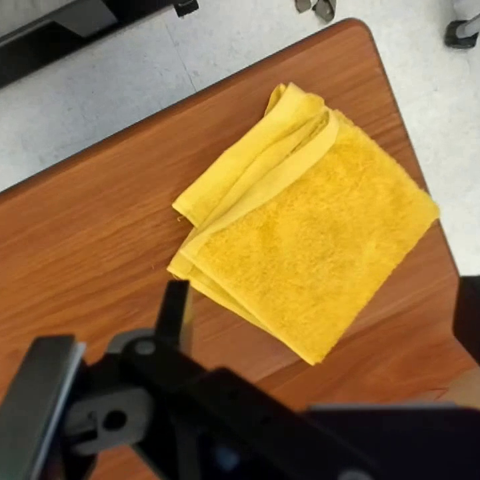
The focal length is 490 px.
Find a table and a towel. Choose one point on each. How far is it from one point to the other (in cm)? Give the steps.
Table: pixel (34, 253), depth ≈ 39.9 cm
Towel: pixel (315, 233), depth ≈ 41.1 cm
Gap across the image ≈ 23.2 cm
Depth gap = 41.1 − 39.9 = 1.2 cm
Straight-line distance = √(gap across the image² + depth gap²) = √(23.2² + 1.2²) = 23.2 cm
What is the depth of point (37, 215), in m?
0.391
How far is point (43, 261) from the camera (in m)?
0.402
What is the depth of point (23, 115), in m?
1.027
